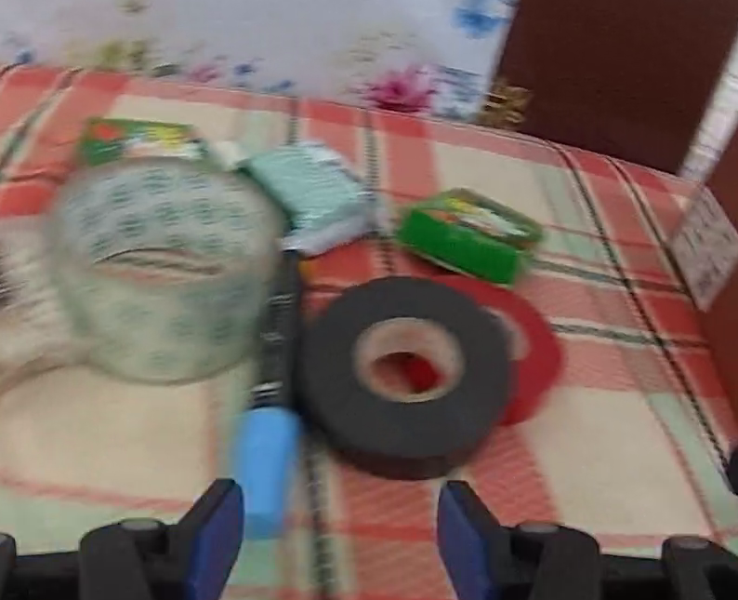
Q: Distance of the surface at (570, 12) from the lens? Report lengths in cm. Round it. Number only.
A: 45
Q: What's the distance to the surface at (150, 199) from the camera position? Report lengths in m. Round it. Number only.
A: 0.26
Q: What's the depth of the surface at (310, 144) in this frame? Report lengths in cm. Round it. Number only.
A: 33
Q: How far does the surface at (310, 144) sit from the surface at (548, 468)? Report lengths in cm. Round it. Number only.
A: 19
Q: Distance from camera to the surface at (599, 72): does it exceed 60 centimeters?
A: no
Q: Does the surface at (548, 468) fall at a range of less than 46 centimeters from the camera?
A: yes
